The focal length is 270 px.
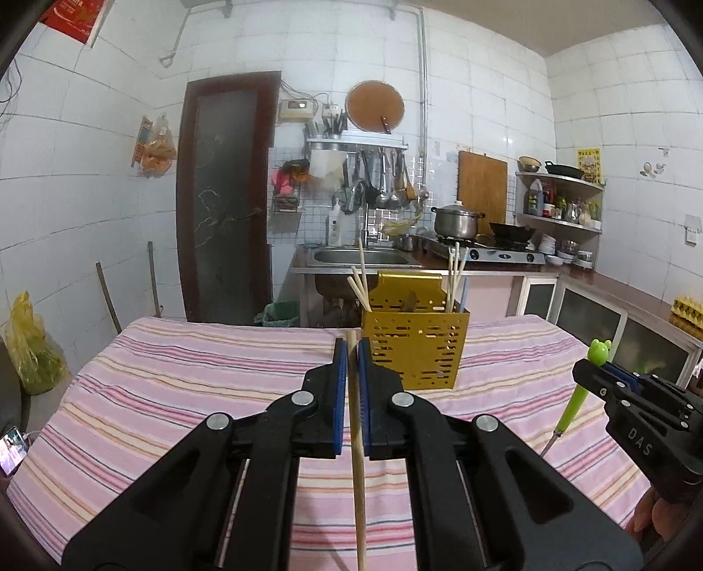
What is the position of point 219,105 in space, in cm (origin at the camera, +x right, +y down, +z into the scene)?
(-84.0, -111.0, 131.2)

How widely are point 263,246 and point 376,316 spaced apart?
1401mm

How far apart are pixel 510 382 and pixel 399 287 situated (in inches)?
10.03

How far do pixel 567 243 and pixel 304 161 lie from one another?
1.956 m

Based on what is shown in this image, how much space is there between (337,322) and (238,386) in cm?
116.3

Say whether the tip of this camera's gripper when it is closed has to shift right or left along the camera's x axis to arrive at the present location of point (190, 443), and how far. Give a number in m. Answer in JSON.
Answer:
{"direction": "left", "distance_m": 0.042}

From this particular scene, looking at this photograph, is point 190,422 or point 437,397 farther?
point 437,397

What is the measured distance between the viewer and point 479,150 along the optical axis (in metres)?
1.601

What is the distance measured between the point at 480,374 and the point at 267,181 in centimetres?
150.8

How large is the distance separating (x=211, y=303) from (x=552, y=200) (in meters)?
2.562

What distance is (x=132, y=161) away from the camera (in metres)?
1.127

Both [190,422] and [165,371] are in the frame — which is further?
[165,371]

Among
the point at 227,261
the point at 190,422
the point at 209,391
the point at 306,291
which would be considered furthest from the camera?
the point at 227,261

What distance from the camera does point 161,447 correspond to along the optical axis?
215 mm

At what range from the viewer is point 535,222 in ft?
5.756

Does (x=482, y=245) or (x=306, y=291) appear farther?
(x=482, y=245)

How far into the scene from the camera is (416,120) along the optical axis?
58.92 inches

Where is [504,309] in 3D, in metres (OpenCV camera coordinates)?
(0.871, 0.166, 1.370)

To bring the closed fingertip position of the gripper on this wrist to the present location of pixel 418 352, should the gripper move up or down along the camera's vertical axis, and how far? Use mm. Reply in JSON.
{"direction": "down", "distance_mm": 68}

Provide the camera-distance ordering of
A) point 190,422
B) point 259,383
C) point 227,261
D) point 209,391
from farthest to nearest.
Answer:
point 227,261
point 259,383
point 209,391
point 190,422

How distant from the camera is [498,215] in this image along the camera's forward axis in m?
1.715

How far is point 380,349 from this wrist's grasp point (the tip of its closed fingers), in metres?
0.248

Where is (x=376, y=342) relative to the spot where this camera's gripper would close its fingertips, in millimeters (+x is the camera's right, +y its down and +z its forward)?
(35, 51, 236)

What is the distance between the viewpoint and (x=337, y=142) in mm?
1393

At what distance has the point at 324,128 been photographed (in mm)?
1409

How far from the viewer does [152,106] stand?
45.82 inches

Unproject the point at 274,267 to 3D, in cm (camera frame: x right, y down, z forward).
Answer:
(-47.7, -8.1, 164.2)
